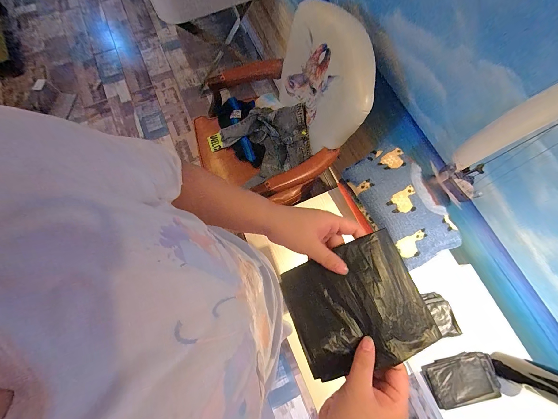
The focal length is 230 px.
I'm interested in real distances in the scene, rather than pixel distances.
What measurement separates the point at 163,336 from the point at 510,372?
0.832 metres

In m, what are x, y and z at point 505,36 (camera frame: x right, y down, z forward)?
(0.486, -0.370, 0.505)

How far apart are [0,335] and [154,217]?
0.123 meters

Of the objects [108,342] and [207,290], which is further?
[207,290]

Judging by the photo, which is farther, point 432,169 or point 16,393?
point 432,169

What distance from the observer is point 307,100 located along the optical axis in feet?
2.986

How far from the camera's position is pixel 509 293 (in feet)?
2.159

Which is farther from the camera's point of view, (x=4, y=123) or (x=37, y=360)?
(x=4, y=123)

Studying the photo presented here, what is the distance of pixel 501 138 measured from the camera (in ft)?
1.774

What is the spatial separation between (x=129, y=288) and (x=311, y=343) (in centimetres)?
21.9

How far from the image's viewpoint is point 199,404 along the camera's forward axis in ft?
0.614

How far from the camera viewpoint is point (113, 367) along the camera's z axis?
165mm

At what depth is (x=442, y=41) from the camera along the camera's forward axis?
610 millimetres

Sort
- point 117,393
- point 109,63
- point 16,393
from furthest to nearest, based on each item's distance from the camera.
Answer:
1. point 109,63
2. point 117,393
3. point 16,393

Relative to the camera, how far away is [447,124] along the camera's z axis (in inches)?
26.59

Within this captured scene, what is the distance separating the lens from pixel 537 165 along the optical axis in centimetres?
50.1

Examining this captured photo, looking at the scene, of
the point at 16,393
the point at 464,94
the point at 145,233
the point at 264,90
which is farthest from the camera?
the point at 264,90

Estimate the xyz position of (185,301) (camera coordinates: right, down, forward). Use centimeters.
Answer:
(-8.4, 8.3, 21.2)

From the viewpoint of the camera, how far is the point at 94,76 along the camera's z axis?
1.490 metres

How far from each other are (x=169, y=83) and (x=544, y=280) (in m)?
1.945

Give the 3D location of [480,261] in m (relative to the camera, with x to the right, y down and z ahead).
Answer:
(0.599, 0.156, 0.699)

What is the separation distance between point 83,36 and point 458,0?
1.845 meters

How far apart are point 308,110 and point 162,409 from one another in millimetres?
950
